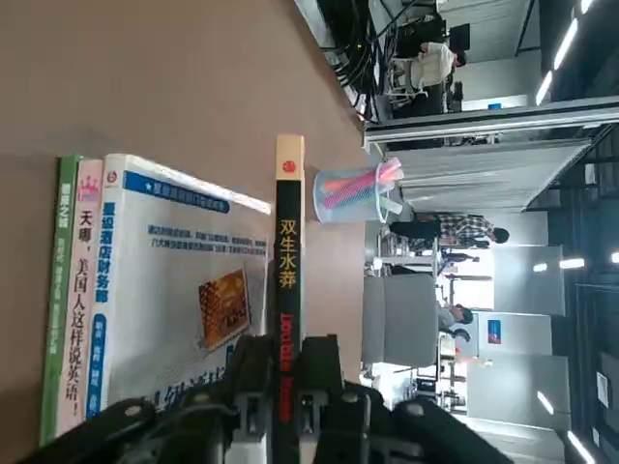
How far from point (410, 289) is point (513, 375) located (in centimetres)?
532.7

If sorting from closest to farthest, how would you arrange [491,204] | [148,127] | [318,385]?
[318,385], [148,127], [491,204]

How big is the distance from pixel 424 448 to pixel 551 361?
7.00 m

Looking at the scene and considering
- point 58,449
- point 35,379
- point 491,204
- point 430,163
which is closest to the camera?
point 58,449

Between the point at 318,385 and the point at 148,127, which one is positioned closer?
the point at 318,385

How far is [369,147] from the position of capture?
914mm

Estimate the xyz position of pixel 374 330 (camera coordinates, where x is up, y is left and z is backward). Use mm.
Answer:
(-442, -292, -1756)

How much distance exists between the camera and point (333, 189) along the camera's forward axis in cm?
55.3

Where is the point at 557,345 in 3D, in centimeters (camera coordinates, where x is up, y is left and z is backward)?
(-168.9, -377.2, -570.6)

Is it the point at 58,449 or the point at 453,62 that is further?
the point at 453,62

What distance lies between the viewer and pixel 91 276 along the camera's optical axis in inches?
7.24

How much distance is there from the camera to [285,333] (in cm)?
13.0

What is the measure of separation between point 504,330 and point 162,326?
6.74m

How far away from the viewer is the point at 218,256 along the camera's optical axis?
255 mm

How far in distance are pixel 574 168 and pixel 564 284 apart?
69.13 inches

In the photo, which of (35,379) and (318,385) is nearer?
(318,385)

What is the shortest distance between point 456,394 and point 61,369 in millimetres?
6898

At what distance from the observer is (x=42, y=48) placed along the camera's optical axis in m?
0.19

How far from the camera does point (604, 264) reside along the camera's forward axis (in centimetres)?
490.6

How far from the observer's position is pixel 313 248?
1.833 feet

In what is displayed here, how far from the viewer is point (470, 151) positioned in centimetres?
454.9

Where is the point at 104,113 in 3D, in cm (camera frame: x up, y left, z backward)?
(7.4, 12.5, -22.3)

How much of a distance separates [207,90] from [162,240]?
0.17 meters
